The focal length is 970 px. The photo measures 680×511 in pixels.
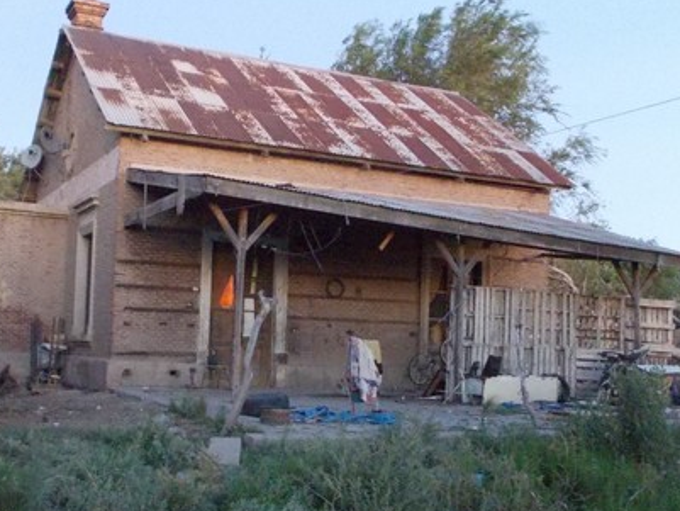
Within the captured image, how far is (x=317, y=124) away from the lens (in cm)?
1695

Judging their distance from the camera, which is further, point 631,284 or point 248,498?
point 631,284

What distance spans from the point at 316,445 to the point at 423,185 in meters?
10.1

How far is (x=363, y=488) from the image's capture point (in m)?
6.20

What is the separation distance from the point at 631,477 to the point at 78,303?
461 inches

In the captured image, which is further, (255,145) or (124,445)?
(255,145)

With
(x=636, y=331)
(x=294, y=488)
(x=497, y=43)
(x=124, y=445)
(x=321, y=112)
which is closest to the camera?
(x=294, y=488)

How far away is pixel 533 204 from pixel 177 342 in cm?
719

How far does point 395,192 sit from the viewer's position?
1669 cm

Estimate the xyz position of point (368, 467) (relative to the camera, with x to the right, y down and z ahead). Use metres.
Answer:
(0.19, 1.39, 6.33)

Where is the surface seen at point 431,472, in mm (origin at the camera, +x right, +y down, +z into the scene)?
(596, 1414, 6289)

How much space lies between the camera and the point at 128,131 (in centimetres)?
1439

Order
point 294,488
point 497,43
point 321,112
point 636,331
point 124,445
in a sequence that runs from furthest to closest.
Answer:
point 497,43 → point 321,112 → point 636,331 → point 124,445 → point 294,488

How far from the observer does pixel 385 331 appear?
16.6 metres

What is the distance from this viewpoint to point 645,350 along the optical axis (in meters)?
13.2

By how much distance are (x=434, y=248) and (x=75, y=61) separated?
7.18m

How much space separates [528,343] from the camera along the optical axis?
48.2 feet

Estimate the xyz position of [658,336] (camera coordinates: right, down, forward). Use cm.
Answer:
(550, 141, 1679)

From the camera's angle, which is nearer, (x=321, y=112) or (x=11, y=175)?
(x=321, y=112)

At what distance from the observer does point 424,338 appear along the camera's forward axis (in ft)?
54.9

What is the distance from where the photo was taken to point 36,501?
6.20 meters

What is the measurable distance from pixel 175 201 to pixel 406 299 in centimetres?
563

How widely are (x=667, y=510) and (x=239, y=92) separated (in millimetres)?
12956
